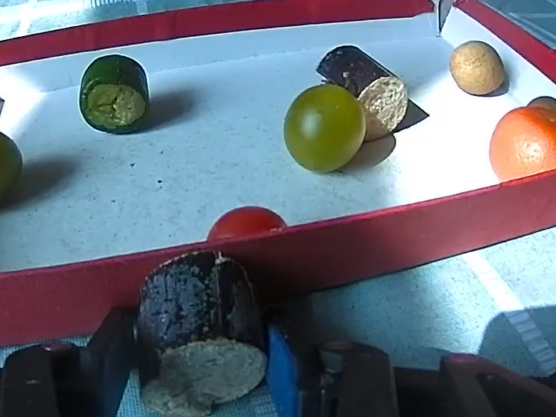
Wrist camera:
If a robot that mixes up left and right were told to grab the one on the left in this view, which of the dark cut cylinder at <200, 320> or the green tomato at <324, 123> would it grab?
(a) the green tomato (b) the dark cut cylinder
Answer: (a)
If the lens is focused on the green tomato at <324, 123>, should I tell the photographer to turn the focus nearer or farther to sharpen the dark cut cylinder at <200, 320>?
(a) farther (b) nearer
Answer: (b)
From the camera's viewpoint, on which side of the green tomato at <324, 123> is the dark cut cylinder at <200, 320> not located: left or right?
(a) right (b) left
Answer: (a)
